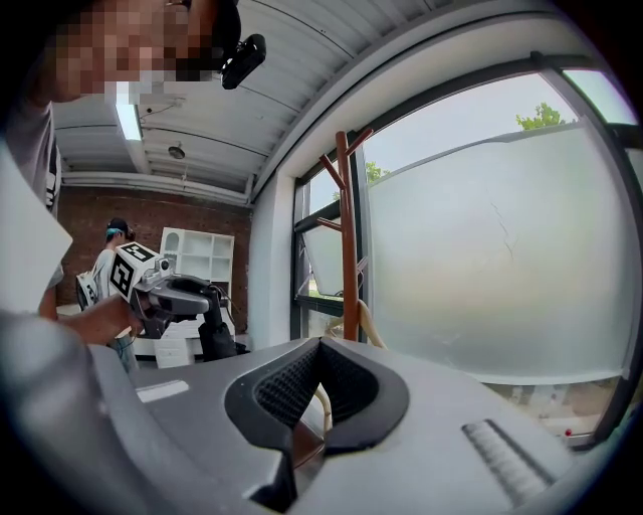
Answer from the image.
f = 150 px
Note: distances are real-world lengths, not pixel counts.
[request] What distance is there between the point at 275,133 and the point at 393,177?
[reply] 4.6 feet.
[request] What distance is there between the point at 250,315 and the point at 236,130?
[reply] 8.0 feet.
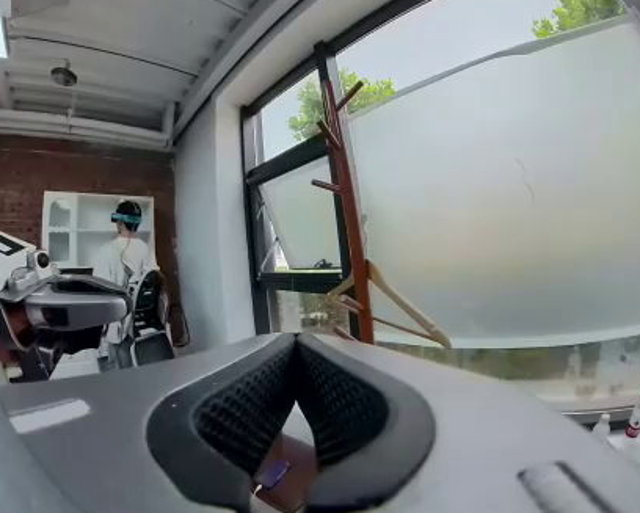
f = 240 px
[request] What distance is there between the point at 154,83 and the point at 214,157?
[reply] 3.4 feet.
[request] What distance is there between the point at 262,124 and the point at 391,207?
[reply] 4.5 feet.
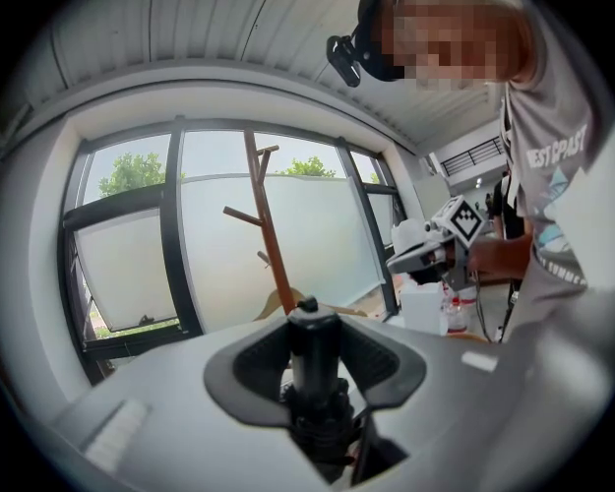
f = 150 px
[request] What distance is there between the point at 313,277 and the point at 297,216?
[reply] 1.6 feet.
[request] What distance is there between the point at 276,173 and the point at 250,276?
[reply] 2.7 feet.
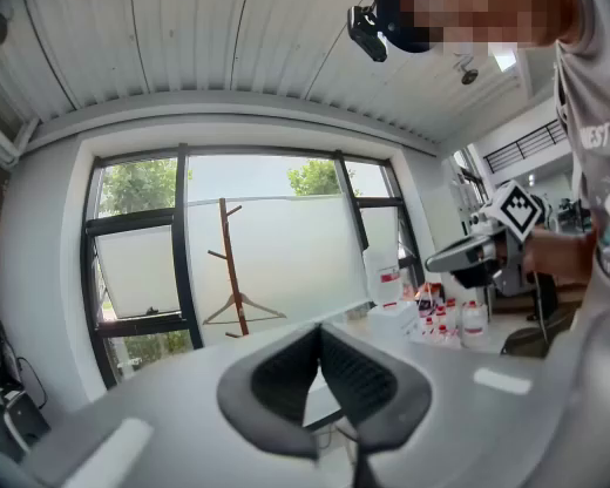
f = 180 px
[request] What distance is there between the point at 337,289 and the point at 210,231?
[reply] 4.2 feet.
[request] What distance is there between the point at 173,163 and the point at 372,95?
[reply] 7.0 feet.
